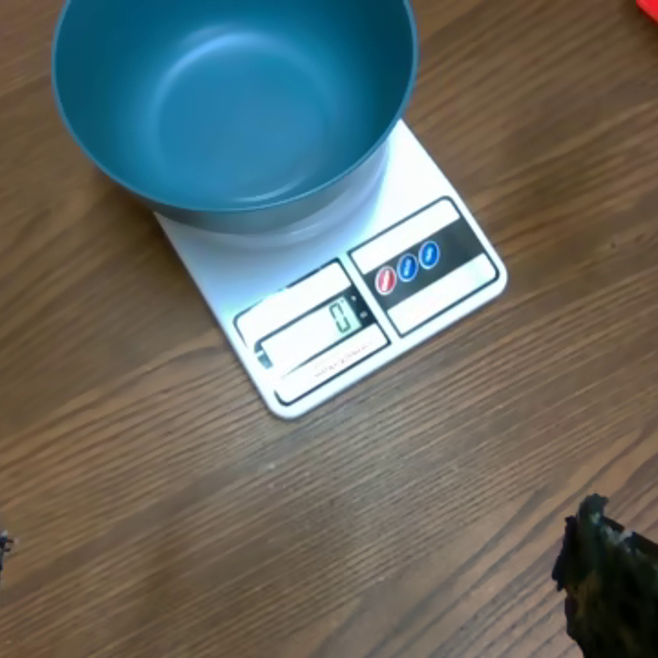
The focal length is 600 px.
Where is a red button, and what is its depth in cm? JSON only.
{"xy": [384, 280], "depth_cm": 32.5}
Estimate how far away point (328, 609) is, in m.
0.30
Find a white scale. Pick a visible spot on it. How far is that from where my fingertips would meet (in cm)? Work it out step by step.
Where the fingertips would meet: pixel (281, 540), depth ≈ 9.5 cm
White scale: pixel (331, 291), depth ≈ 32.3 cm
Forward = object depth - fingertip depth = 32.3 - 9.5 = 22.8 cm
Right of the fingertips ≈ 2.5 cm
Down from the fingertips ≈ -5.5 cm
Distance = sqrt(forward^2 + right^2 + down^2) = sqrt(22.8^2 + 2.5^2 + (-5.5)^2) = 23.6 cm
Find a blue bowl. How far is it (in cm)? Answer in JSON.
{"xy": [234, 99], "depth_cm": 33.2}
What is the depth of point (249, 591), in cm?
30.4
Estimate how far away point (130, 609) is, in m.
0.30
